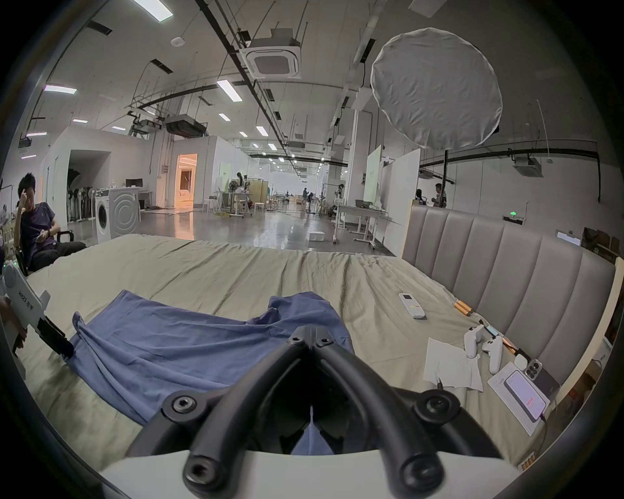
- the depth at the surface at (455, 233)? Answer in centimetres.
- Its depth is about 64.4 centimetres.
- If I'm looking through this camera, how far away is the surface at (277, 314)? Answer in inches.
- It's about 16.8 inches away.
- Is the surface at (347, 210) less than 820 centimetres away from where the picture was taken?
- yes
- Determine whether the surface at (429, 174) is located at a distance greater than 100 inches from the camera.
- yes
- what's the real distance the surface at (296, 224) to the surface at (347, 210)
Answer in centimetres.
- Roughly 189.9 centimetres in a straight line.
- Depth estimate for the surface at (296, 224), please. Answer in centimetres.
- It's roughly 493.3 centimetres from the lens.
